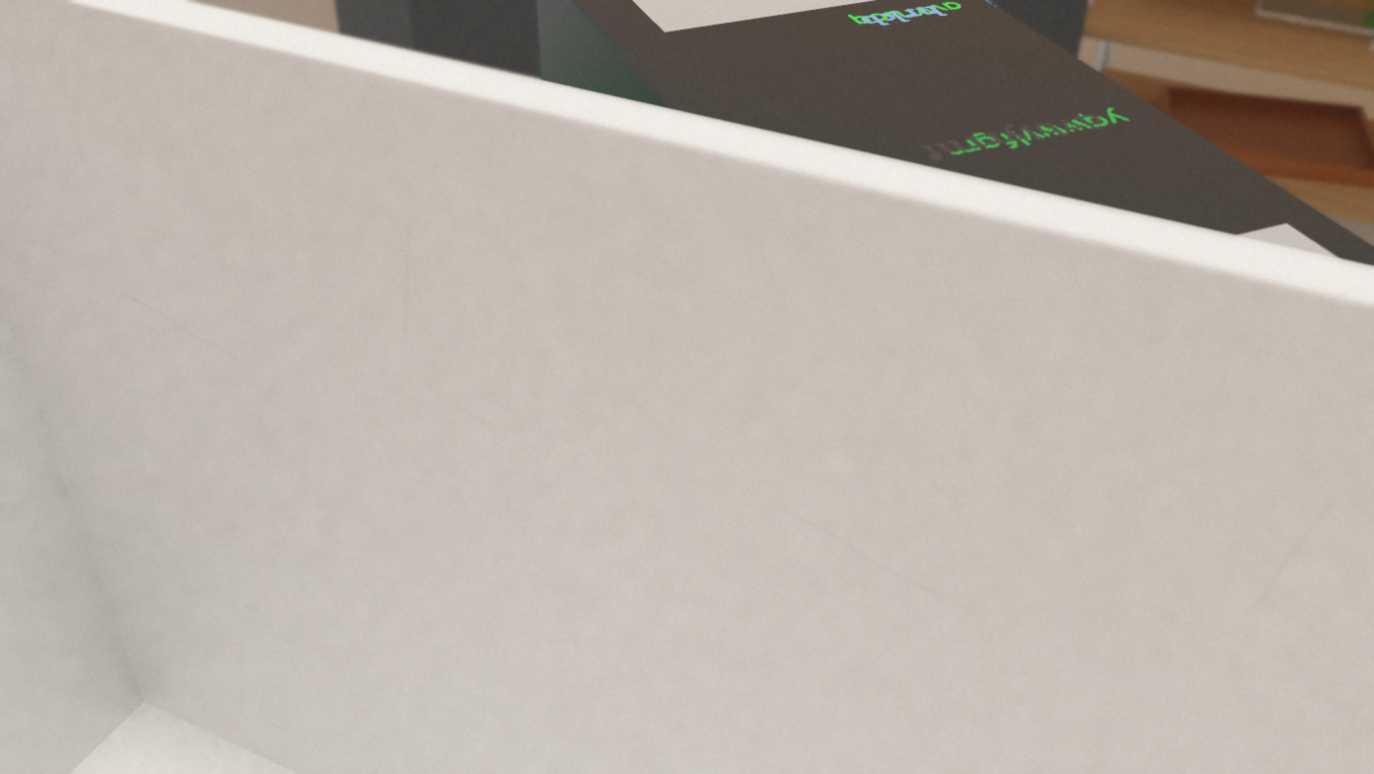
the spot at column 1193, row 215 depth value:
0.196 meters
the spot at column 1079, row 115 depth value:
0.222 meters
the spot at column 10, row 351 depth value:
0.166 meters
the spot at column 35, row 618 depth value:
0.182 meters
